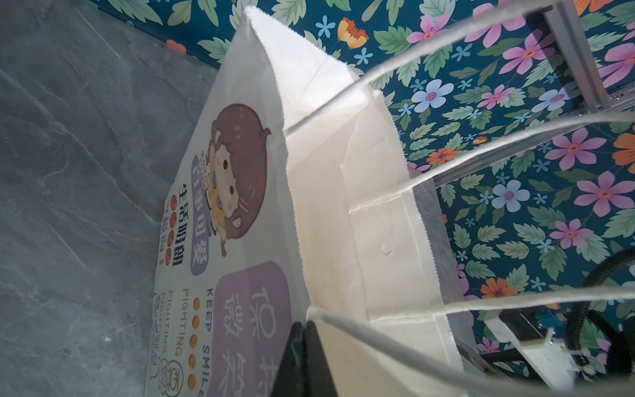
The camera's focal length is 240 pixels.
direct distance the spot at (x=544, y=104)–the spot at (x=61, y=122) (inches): 36.6
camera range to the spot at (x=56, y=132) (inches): 10.4
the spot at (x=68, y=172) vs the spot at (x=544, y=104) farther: spot at (x=544, y=104)
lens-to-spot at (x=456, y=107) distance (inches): 23.6
